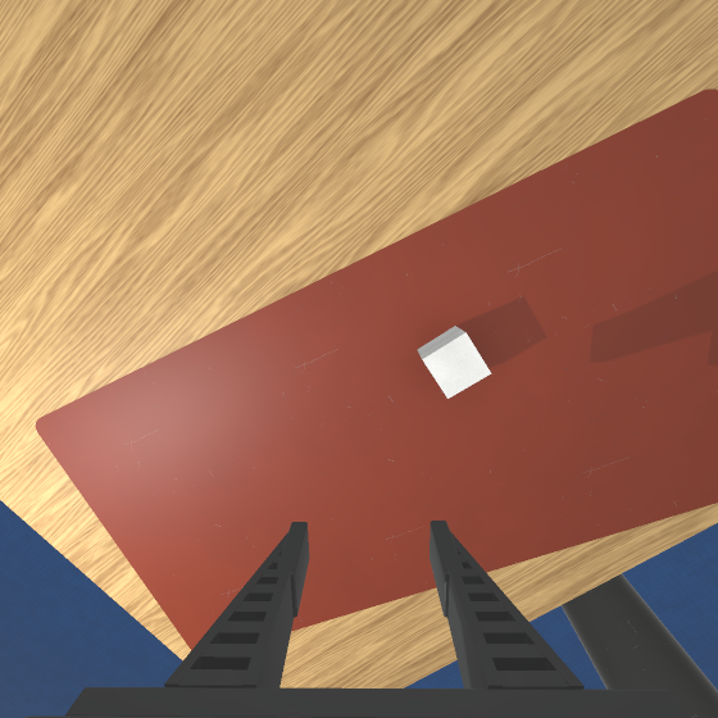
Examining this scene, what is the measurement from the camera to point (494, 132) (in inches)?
7.70

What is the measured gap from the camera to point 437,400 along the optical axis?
0.236 metres

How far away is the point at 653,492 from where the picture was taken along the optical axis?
0.787ft

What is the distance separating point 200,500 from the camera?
0.270 metres

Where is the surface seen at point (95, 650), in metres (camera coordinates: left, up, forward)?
(1.223, -1.353, 1.518)

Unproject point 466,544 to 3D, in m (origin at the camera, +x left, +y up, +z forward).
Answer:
(-0.086, -0.148, 0.261)

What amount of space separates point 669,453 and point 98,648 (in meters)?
2.300

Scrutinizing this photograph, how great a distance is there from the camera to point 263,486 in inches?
10.34

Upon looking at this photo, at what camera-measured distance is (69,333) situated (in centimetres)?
24.5

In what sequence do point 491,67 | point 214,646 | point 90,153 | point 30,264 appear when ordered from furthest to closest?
point 30,264 > point 90,153 > point 491,67 > point 214,646

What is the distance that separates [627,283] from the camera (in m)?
0.209

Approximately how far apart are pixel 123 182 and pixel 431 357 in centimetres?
23.2

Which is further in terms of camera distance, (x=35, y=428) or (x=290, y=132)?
(x=35, y=428)

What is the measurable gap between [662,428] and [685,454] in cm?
2.7

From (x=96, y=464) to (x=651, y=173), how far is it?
443 mm

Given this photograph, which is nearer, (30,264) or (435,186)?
(435,186)

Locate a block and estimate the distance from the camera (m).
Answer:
(454, 362), 0.198 m

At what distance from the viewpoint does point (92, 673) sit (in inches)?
61.21
